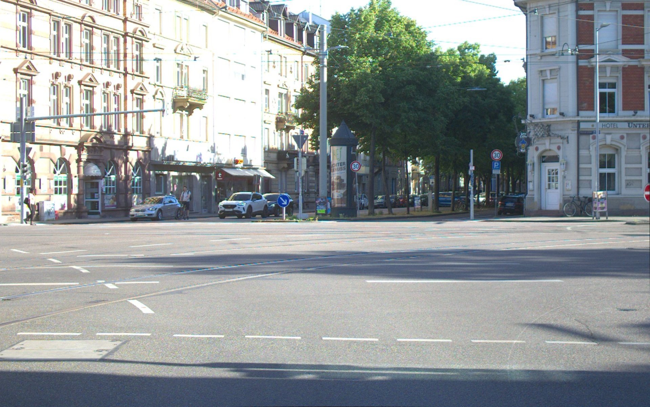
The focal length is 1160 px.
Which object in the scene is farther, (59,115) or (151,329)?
(59,115)

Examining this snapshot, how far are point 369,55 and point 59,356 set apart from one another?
59.6 m

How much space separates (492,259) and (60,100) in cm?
4661

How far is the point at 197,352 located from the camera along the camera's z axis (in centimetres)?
991

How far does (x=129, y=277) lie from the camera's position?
17.2 m

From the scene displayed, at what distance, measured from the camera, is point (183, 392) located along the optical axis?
819 cm

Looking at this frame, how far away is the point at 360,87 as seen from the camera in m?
67.9

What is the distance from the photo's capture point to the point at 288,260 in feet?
69.9

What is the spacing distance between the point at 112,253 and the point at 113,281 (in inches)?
267

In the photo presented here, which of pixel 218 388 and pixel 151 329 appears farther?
pixel 151 329

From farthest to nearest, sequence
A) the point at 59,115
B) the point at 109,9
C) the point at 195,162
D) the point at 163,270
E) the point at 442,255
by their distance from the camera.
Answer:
1. the point at 195,162
2. the point at 109,9
3. the point at 59,115
4. the point at 442,255
5. the point at 163,270

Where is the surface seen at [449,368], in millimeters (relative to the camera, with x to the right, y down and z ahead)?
(1024, 1358, 9412)

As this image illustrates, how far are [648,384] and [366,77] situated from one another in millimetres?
58383

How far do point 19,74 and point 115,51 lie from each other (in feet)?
38.9

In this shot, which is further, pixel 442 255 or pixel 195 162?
pixel 195 162

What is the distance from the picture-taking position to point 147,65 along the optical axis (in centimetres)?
7516

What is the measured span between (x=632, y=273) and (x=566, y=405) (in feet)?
36.9

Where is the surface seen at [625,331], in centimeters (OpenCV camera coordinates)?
(310, 135, 1187)

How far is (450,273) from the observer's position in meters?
18.7

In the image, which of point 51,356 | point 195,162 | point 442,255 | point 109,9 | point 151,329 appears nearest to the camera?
point 51,356

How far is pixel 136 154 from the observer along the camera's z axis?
7354 cm

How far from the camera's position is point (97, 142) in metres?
67.7

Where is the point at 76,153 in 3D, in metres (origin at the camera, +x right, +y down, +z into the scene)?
(-14.06, -2.62, 66.13)
